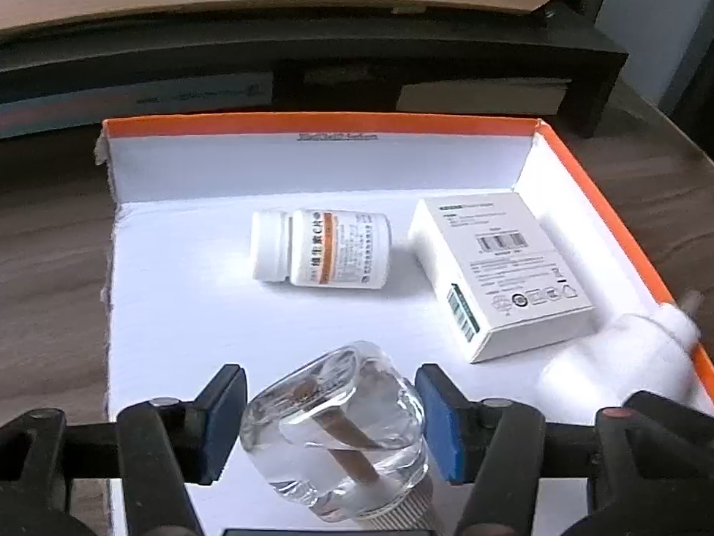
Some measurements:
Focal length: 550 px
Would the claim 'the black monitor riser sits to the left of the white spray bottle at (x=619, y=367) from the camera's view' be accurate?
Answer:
yes
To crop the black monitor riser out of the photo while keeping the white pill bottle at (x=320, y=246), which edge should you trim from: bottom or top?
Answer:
top
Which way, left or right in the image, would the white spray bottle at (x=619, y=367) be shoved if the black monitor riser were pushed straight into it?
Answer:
right
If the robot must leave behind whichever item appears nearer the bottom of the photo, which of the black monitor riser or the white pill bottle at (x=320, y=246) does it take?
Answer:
the black monitor riser
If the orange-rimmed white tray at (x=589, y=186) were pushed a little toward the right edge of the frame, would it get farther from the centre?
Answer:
yes
